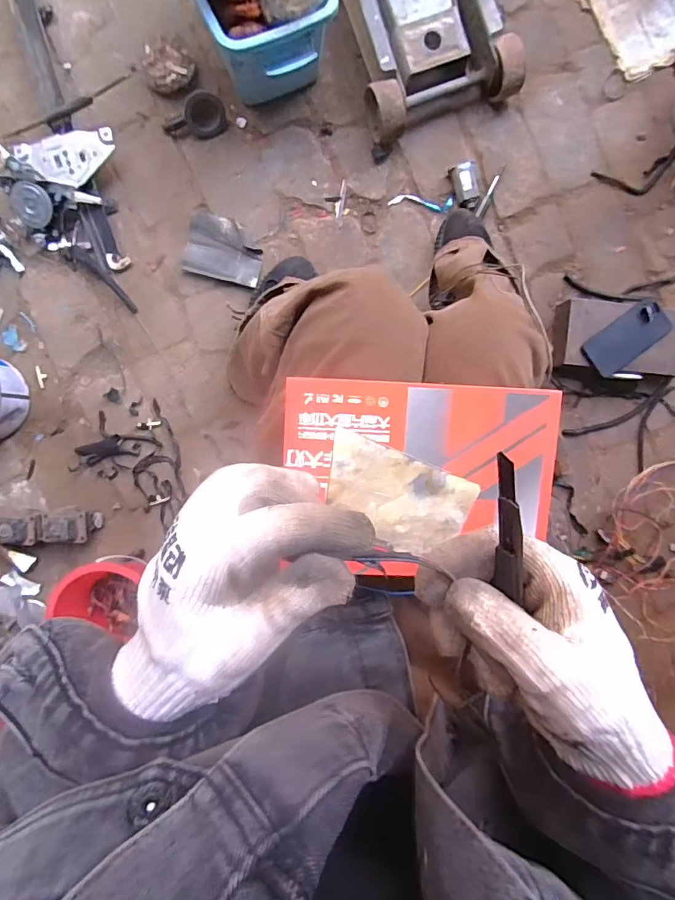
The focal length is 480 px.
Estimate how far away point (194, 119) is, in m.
0.794
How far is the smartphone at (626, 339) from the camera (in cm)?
83.7
